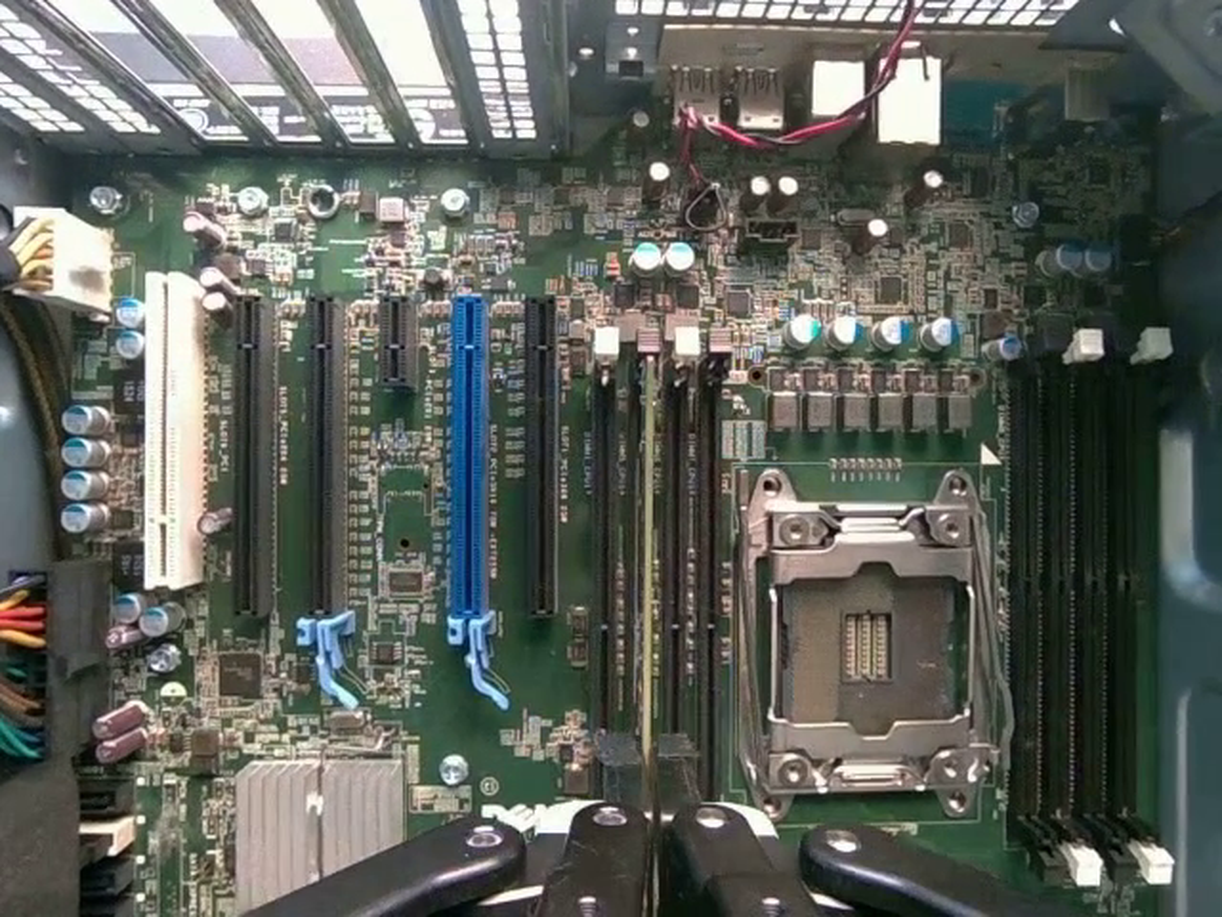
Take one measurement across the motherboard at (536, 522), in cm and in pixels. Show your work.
Physical size ≈ 31.0 cm
Edge pixels: (71, 523), (1138, 521)
Size in the image = √((1138 - 71)² + (523 - 521)²) = 1067 px
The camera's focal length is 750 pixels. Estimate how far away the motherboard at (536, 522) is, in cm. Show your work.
Distance from the camera = focal length · physical size / size in the image = 750 · 31.0 / 1067 = 21.8 cm
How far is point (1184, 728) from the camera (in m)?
0.220
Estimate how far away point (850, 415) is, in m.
0.219
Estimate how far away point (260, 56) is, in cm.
16.9
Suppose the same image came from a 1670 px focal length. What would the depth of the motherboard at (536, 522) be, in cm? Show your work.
Distance from the camera = focal length · physical size / size in the image = 1670 · 31.0 / 1067 = 48.5 cm
